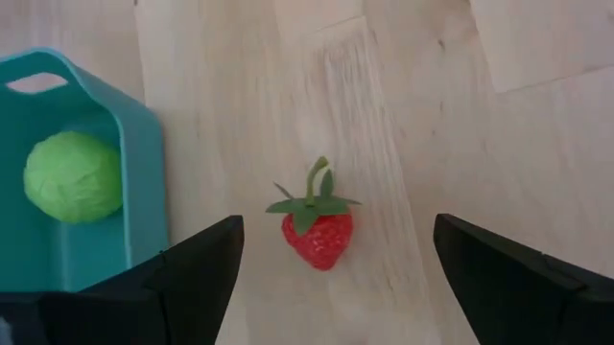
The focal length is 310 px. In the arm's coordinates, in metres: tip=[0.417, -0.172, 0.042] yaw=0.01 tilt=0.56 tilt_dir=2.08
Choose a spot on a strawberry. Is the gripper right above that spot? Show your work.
Strawberry: pixel (318, 230)
Where the gripper would land: (351, 223)
Error right in the picture ≈ -0.012 m
Error up in the picture ≈ -0.003 m
Picture right, in the arm's axes = (cos(yaw), sin(yaw)) = (cos(0.01), sin(0.01)) = (1.000, 0.010)
Picture up, in the arm's axes = (-sin(yaw), cos(yaw)) = (-0.010, 1.000)
Move = error right · picture right + error up · picture up = -0.012 · (1.000, 0.010) + (-0.003) · (-0.010, 1.000) = (-0.012, -0.003) m
Target = tip + move = (0.417, -0.172) + (-0.012, -0.003) = (0.405, -0.175) m
Length of the move = √((-0.012)² + (-0.003)²) = 0.012 m
Lined up (within 0.02 m)? 0.012 < 0.02, so yes
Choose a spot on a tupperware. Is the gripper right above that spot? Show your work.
Tupperware: pixel (144, 182)
Where the gripper would land: (351, 223)
Error right in the picture ≈ -0.103 m
Error up in the picture ≈ 0.019 m
Picture right, in the arm's axes = (cos(yaw), sin(yaw)) = (cos(0.01), sin(0.01)) = (1.000, 0.010)
Picture up, in the arm's axes = (-sin(yaw), cos(yaw)) = (-0.010, 1.000)
Move = error right · picture right + error up · picture up = -0.103 · (1.000, 0.010) + 0.019 · (-0.010, 1.000) = (-0.103, 0.018) m
Target = tip + move = (0.417, -0.172) + (-0.103, 0.018) = (0.314, -0.154) m
Length of the move = √((-0.103)² + 0.018²) = 0.105 m
Lined up (within 0.02 m)? 0.105 ≥ 0.02, so no
